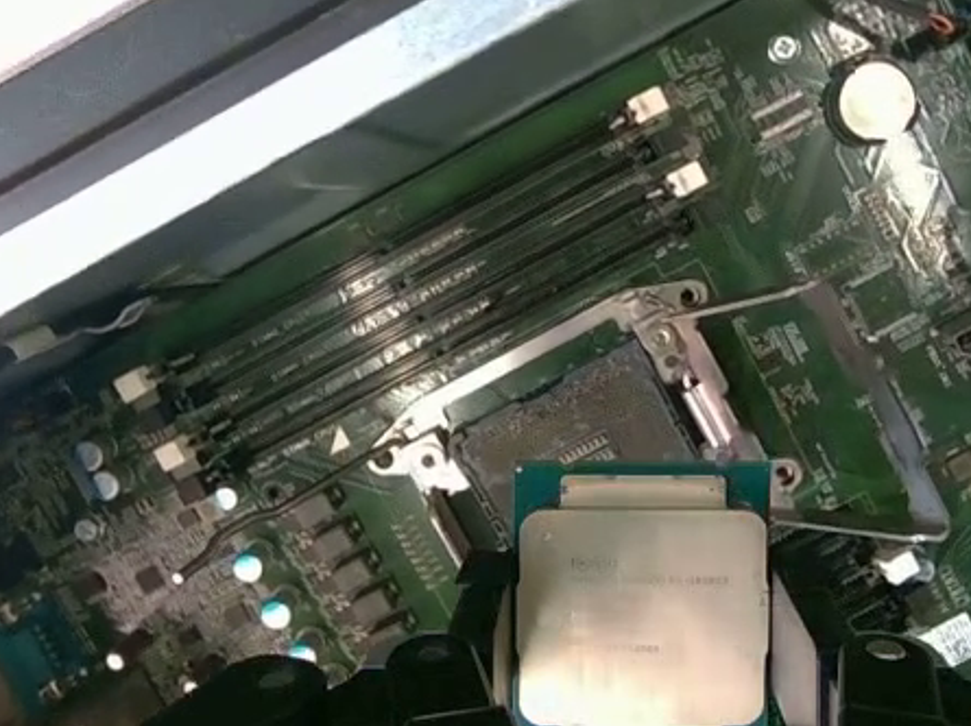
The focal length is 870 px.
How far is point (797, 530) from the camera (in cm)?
23.8
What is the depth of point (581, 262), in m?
0.232
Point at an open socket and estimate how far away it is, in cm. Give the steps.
Location: (559, 439)
Edge pixels: (478, 493), (666, 395)
Apparent size = √((666 - 478)² + (493 - 395)²) = 212 px
Real size ≈ 5.8 cm
Distance from the camera = focal length × real size / apparent size = 870 × 5.8 / 212 = 23.8 cm
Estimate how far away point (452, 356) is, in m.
0.234
